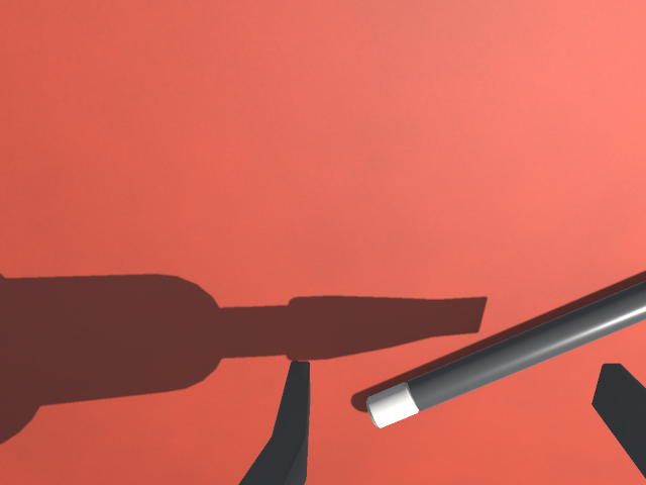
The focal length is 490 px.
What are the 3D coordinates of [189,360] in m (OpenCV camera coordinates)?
(-0.038, 0.033, 0.138)

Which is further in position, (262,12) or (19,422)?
(19,422)

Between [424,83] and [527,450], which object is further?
[527,450]

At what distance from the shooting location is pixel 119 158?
0.359ft

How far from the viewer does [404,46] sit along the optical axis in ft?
0.339

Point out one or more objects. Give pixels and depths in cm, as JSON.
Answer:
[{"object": "pen", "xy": [510, 356], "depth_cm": 13.7}]

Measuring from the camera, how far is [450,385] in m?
0.139

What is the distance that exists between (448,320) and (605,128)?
63mm

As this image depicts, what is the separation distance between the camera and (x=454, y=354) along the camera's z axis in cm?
14.5

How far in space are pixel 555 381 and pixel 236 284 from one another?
0.105 metres

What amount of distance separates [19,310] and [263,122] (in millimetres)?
80

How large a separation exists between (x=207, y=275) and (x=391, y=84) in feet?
0.213

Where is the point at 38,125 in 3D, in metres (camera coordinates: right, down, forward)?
(-0.061, -0.025, 0.105)

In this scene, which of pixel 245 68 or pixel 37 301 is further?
pixel 37 301

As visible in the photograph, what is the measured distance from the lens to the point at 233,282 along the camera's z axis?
0.127 m

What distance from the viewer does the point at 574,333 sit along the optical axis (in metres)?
0.134

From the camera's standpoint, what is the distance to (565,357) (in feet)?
0.491

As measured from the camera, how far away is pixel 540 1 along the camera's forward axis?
0.102 meters
